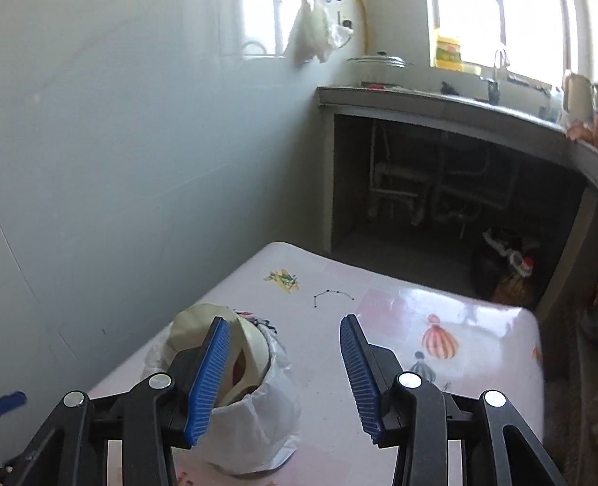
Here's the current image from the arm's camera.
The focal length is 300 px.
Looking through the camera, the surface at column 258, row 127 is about 33 inches away.
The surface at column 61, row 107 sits 14 inches from the camera.
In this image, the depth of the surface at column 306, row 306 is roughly 19 inches.
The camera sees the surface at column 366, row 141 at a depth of 55 inches.
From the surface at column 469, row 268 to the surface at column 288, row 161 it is 39 inches.
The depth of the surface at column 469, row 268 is 50 inches.
